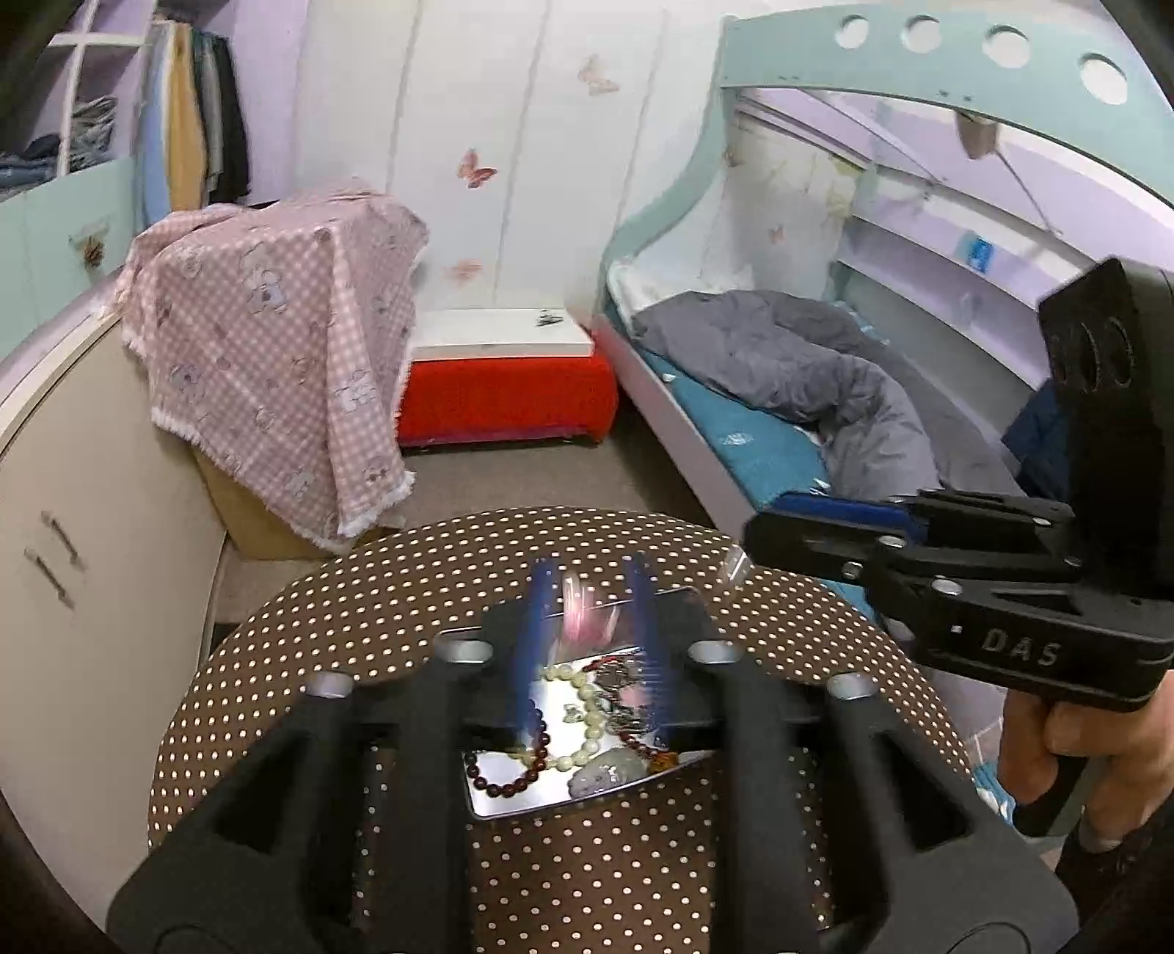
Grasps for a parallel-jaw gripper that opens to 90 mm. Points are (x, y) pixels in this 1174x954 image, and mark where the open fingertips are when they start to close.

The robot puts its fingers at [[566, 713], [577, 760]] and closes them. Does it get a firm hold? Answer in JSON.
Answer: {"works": false, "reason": "misses"}

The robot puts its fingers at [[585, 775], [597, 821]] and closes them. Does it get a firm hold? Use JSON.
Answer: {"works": true}

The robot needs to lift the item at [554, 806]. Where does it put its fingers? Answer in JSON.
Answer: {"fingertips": [[588, 776], [604, 817]]}

